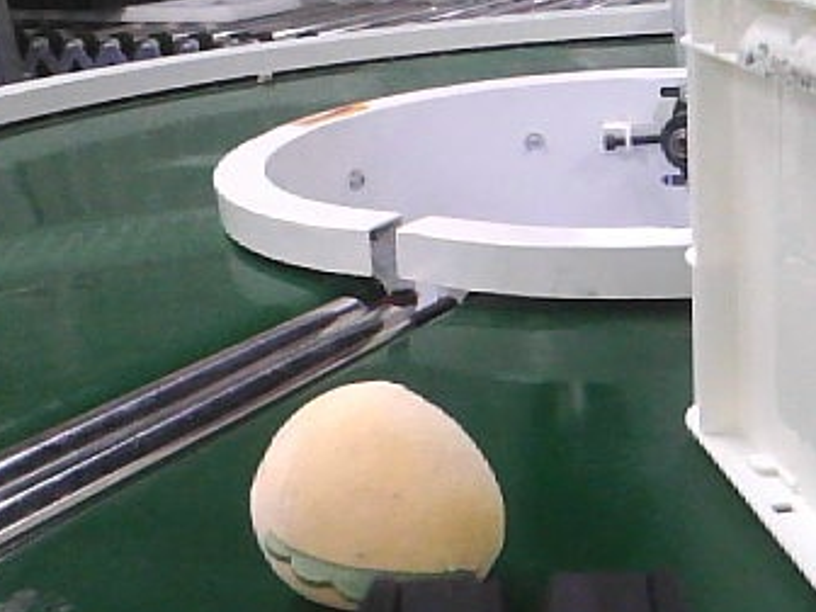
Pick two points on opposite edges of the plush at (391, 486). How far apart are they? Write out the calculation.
Real size ≈ 8.3 cm
Opposite edges: (250, 521), (489, 463)
Size in pixels = sqrt((489 - 250)^2 + (521 - 463)^2) = 246 px
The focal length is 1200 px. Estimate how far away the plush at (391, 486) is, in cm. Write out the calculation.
Distance = focal length * real size / size in pixels = 1200 * 8.3 / 246 = 40.5 cm
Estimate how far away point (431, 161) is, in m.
1.222
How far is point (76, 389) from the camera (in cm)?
64.4
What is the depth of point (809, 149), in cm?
39.2
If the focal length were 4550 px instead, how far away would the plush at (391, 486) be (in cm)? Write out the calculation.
Distance = focal length * real size / size in pixels = 4550 * 8.3 / 246 = 153.5 cm
